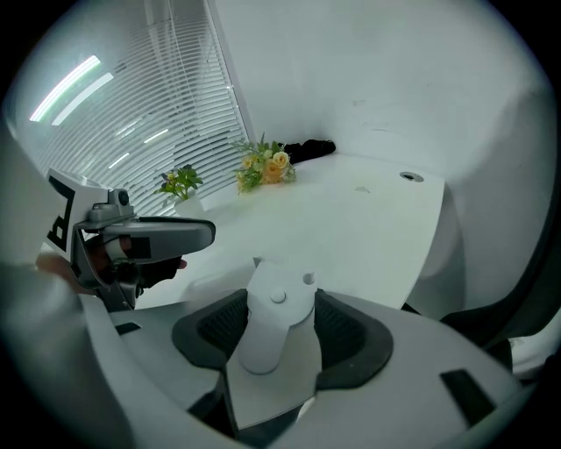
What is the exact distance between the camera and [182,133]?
37.3 cm

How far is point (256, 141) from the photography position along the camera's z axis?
1.646ft

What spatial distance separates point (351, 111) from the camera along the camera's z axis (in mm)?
361

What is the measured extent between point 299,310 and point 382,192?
0.276 meters

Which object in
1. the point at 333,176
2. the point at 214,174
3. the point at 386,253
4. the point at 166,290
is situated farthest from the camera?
the point at 214,174

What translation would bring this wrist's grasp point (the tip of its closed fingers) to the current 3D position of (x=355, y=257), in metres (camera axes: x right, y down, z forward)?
(0.097, -0.014, 0.039)

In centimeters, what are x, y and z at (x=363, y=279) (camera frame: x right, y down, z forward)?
(8.8, 5.8, 12.3)

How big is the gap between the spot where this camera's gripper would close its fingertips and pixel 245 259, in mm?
92

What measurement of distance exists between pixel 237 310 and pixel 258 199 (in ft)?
0.938

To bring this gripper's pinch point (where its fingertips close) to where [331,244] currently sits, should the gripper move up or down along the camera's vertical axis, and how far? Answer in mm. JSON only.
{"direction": "up", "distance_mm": 28}

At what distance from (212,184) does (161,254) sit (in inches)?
19.89

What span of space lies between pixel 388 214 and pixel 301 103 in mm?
657

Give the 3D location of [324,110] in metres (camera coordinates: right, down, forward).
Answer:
(0.185, -0.484, 0.443)

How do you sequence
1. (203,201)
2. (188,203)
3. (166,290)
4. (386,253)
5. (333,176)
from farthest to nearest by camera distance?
(203,201) > (333,176) > (188,203) > (166,290) > (386,253)

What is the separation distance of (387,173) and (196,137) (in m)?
0.659

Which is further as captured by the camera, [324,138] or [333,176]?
[324,138]

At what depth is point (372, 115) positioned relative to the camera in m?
0.314

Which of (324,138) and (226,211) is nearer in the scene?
(226,211)

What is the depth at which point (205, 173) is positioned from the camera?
48.3cm

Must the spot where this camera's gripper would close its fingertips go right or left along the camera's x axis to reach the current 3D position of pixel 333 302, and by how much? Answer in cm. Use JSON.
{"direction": "right", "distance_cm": 4.0}

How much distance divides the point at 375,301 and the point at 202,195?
2.047 feet

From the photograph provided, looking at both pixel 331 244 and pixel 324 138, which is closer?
pixel 331 244

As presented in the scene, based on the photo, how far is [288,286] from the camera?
97 millimetres

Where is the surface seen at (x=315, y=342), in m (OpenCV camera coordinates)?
(0.029, 0.101, 0.090)

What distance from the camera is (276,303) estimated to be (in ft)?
0.298

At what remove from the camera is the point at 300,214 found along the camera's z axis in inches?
9.44

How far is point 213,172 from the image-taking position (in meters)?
0.498
